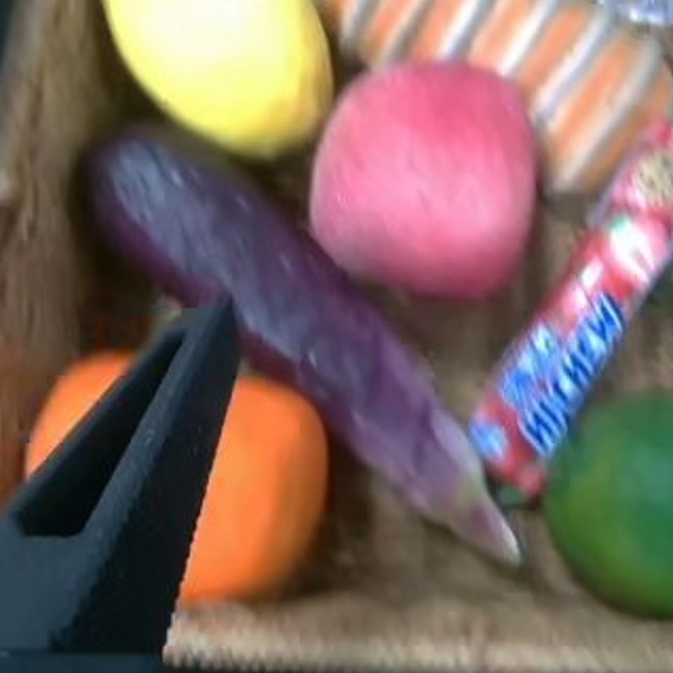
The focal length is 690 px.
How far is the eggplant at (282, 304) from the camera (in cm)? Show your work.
True size ≈ 15.4 cm
Endpoints: (104, 142), (491, 494)
Size in pixels = sqrt((491 - 104)^2 + (494 - 142)^2) = 523 px
Depth = focal length * true size / size in pixels = 690 * 15.4 / 523 = 20.3 cm
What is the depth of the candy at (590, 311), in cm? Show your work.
True size ≈ 2.5 cm
Endpoints: (552, 289), (621, 330)
Size in pixels = sqrt((621 - 552)^2 + (330 - 289)^2) = 80 px
Depth = focal length * true size / size in pixels = 690 * 2.5 / 80 = 21.6 cm
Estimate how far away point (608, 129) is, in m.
0.225
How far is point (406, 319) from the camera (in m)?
0.242
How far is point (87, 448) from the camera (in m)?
0.091
